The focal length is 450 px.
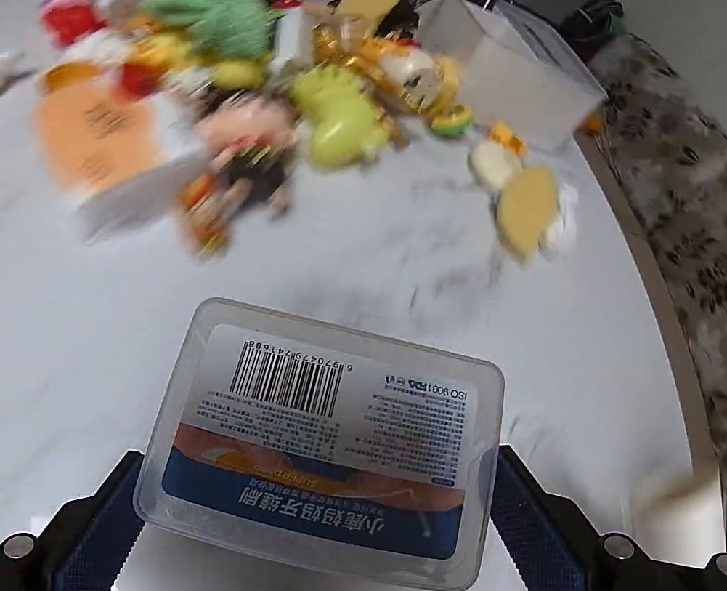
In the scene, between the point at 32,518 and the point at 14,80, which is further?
the point at 14,80

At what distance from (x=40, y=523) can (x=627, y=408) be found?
0.42m

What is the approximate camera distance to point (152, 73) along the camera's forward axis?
258mm

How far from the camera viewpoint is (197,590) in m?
0.16

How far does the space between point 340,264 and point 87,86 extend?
0.704ft

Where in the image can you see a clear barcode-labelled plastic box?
[325,440]

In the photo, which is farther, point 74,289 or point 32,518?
point 74,289

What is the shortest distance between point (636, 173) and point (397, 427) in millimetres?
1664

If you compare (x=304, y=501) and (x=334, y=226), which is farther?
(x=334, y=226)

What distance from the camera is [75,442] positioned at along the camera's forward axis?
17.4 centimetres

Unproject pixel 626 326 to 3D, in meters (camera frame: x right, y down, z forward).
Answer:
(0.257, 0.024, 0.381)

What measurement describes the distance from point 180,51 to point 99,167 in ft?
0.43

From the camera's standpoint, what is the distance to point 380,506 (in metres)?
0.09

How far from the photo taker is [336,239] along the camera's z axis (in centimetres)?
29.5

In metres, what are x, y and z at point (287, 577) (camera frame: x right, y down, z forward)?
(-0.034, 0.135, 0.182)

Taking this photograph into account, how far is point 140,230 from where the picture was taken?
0.803 ft

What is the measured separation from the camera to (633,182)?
1.37m

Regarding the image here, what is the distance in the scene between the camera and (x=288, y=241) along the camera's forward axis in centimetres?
27.9
